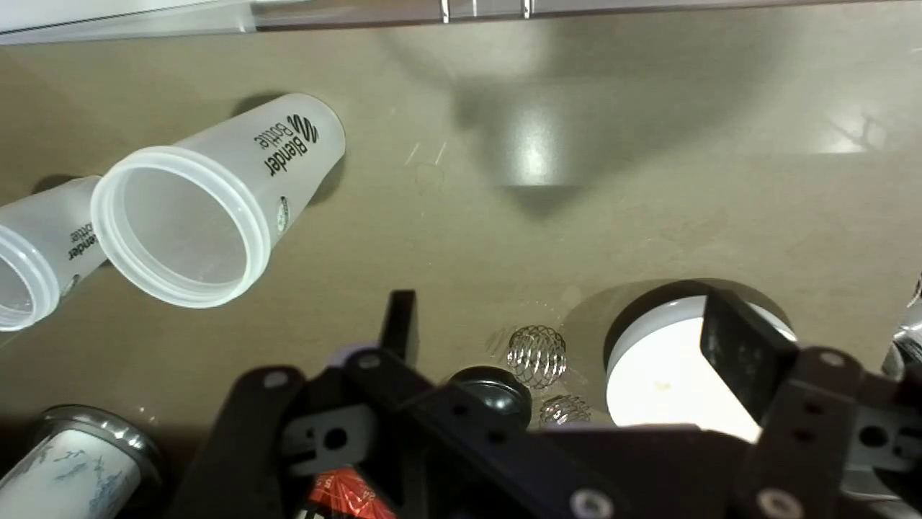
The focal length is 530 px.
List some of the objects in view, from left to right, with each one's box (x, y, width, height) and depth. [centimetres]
- translucent plastic shaker bottle: [0, 177, 105, 154]; 39.1 cm
- translucent plastic shaker bottle: [91, 94, 254, 214]; 33.1 cm
- metal wire whisk ball: [506, 325, 60, 64]; 53.2 cm
- metal wire whisk ball: [539, 395, 52, 30]; 56.7 cm
- round white lid: [607, 297, 188, 145]; 44.3 cm

